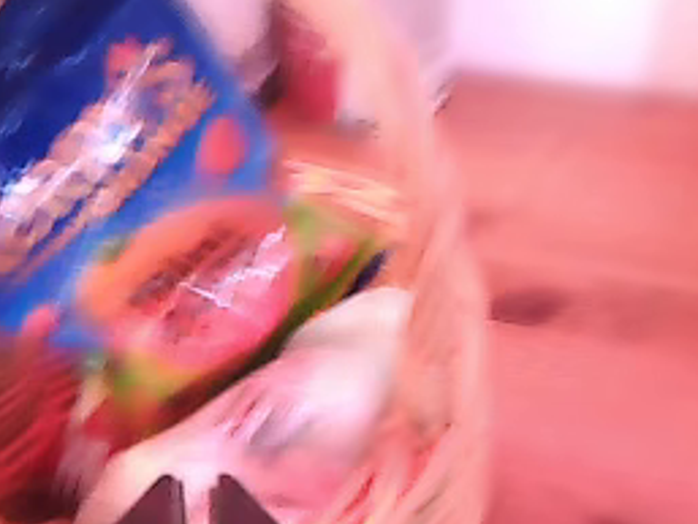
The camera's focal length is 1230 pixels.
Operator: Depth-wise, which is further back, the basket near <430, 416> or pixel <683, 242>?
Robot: Pixel <683, 242>
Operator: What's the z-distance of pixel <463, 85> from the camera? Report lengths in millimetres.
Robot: 761 millimetres
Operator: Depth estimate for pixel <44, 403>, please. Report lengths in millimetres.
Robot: 442 millimetres
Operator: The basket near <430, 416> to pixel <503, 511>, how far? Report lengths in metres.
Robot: 0.155 metres
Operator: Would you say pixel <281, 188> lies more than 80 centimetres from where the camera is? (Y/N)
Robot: N
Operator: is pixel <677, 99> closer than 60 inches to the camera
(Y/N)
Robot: Y
